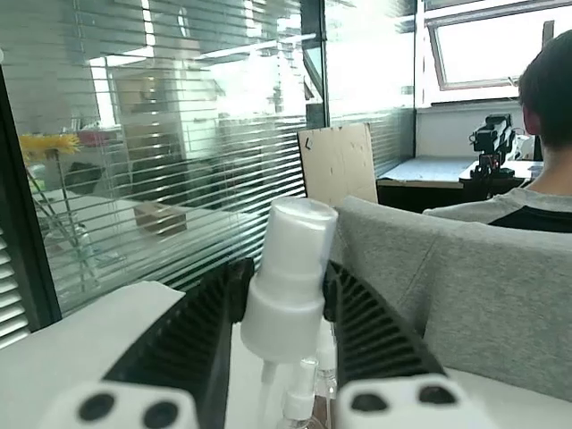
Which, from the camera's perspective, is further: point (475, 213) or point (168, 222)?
point (168, 222)

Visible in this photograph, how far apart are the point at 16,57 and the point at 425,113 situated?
1683 mm

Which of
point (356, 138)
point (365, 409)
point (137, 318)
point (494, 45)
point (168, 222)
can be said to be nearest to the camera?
point (365, 409)

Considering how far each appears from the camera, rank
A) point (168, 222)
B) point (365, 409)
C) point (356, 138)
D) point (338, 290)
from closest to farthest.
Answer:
point (365, 409), point (338, 290), point (168, 222), point (356, 138)

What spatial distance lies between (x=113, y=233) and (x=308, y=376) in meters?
0.619

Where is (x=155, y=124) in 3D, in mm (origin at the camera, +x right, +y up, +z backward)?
(-285, 184, -824)

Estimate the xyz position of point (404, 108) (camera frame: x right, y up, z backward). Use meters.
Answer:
(0.485, 0.474, -1.803)

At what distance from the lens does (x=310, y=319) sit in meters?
0.128

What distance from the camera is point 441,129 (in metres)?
1.895

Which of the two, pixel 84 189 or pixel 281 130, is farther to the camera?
pixel 281 130

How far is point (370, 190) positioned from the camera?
57.17 inches

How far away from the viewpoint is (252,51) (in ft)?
3.373

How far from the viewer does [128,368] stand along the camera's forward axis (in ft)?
0.273

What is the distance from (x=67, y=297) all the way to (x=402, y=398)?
0.776 metres

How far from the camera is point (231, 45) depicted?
967mm

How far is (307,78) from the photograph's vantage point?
122.4cm

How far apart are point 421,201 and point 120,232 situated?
1062mm

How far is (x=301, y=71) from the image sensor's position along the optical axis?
47.40 inches

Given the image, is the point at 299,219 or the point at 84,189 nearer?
the point at 299,219

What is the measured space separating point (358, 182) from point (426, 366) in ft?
4.388

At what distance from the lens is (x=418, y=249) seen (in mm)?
472

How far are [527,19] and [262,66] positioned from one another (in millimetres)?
1333

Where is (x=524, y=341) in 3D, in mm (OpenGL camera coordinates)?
(237, -132, -421)
